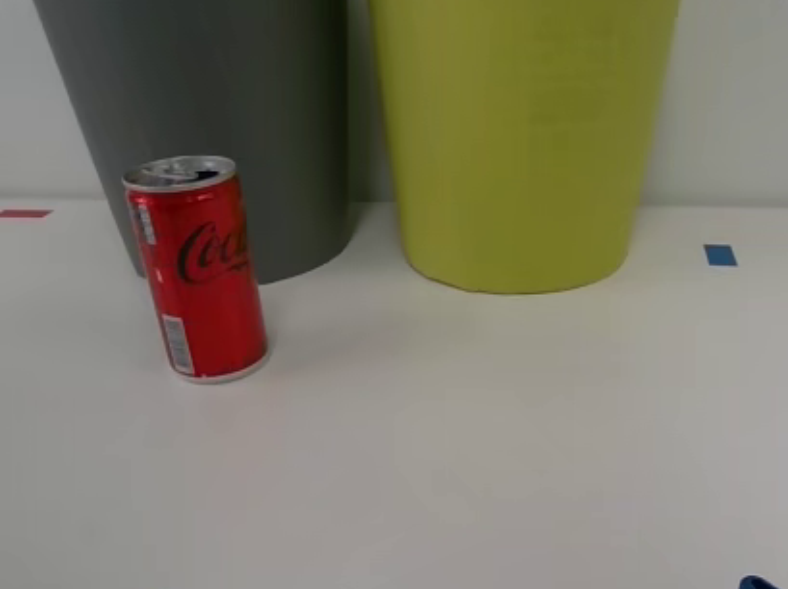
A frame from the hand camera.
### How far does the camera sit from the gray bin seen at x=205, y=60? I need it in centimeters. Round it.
41 cm

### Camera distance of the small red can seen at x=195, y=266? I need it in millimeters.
355 mm

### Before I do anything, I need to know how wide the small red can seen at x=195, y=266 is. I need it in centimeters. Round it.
5 cm

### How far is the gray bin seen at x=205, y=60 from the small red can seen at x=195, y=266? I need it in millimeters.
137 mm

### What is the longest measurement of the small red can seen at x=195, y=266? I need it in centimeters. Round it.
11 cm

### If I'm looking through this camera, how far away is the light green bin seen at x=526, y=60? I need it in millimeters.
393 mm

